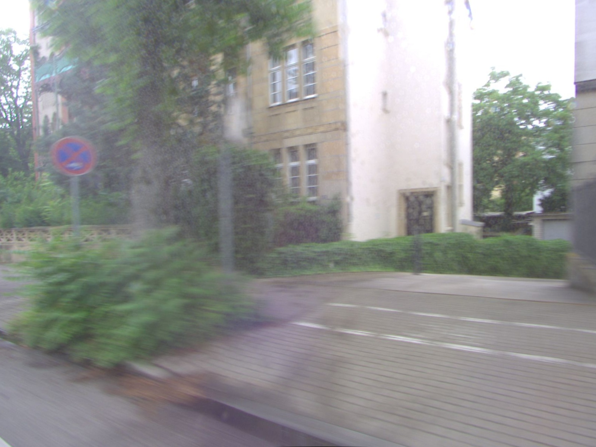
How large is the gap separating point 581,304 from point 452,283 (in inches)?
119

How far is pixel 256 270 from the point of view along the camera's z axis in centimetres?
922

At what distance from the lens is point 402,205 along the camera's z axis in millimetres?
19000

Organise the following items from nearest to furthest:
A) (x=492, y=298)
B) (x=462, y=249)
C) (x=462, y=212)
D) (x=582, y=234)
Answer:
(x=492, y=298), (x=582, y=234), (x=462, y=249), (x=462, y=212)

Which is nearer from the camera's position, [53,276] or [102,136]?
[53,276]

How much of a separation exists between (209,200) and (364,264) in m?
4.85

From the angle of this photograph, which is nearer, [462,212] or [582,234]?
[582,234]

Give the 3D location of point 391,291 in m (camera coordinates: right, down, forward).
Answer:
(1.84, 1.28, 7.04)

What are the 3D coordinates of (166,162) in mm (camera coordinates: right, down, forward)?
(-2013, -896, 5788)

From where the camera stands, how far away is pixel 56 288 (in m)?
5.03

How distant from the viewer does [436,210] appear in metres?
18.1

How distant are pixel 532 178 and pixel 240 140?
87.3 ft

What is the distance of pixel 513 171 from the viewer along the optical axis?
24254 mm

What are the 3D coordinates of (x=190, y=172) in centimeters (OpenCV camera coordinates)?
(-283, -129, 989)

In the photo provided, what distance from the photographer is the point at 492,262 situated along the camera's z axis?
1396 cm

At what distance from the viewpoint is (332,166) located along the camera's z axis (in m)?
14.4

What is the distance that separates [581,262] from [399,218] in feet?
36.4

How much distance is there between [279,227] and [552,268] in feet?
42.4

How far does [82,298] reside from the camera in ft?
16.4

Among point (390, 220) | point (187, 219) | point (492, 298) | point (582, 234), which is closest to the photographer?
point (492, 298)

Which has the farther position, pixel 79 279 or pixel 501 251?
pixel 501 251

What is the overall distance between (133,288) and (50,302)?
1.56 m

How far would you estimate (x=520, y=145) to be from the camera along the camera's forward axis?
84.4 feet
